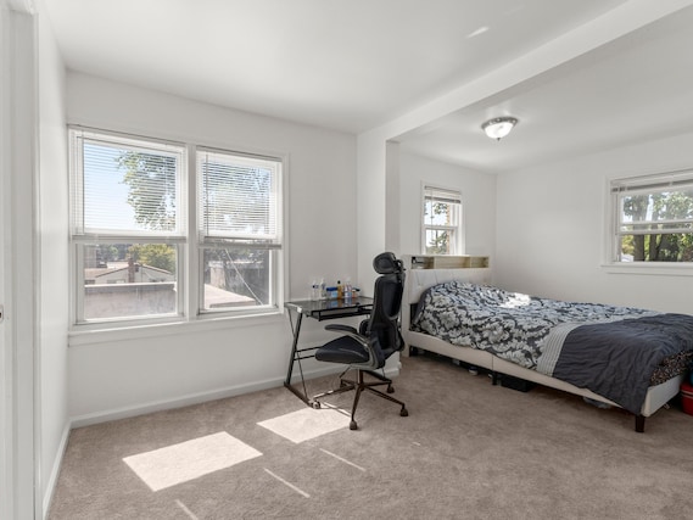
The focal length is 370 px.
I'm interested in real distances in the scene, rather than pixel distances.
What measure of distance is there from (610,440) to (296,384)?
7.91 ft

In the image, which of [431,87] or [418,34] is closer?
[418,34]

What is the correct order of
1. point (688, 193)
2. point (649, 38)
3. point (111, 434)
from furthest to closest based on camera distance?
point (688, 193) > point (111, 434) > point (649, 38)

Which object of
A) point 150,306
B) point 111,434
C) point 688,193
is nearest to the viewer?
point 111,434

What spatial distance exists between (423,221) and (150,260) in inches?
131

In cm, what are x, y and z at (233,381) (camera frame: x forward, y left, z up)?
(314, 98, -105)

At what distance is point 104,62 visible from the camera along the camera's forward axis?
2428 millimetres

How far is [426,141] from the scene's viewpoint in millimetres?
4243

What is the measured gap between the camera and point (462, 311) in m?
3.86

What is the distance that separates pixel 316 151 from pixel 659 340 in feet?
10.5

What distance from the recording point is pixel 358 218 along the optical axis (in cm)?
386

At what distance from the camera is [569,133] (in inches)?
156

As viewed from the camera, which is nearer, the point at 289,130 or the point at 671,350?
the point at 671,350

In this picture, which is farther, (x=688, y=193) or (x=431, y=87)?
(x=688, y=193)

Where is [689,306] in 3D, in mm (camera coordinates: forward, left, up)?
(3980, -3687, -498)

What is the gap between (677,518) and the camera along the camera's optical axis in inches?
68.7

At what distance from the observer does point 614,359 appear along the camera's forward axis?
268cm

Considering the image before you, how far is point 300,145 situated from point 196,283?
5.24ft

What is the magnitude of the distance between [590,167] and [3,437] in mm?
5928

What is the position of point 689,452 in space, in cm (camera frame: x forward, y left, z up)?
(230, -213, -120)

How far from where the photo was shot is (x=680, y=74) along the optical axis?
2679 millimetres

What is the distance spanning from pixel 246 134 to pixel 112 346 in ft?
6.59

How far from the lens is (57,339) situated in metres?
2.12
